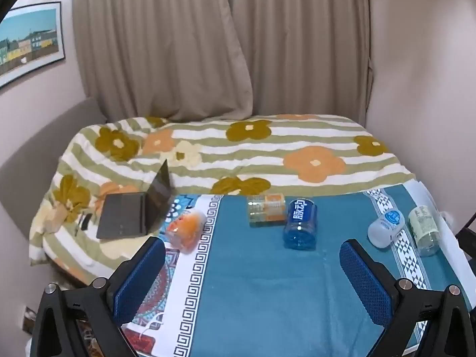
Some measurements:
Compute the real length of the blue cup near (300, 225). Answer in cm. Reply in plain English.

around 10.3 cm

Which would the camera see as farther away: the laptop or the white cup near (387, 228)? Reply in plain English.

the laptop

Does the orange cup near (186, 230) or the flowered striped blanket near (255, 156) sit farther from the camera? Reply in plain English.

Farther: the flowered striped blanket

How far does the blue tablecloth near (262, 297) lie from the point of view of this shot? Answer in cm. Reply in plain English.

Its depth is about 31.7 cm.

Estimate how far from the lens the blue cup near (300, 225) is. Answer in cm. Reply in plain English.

It's 36.1 cm away.

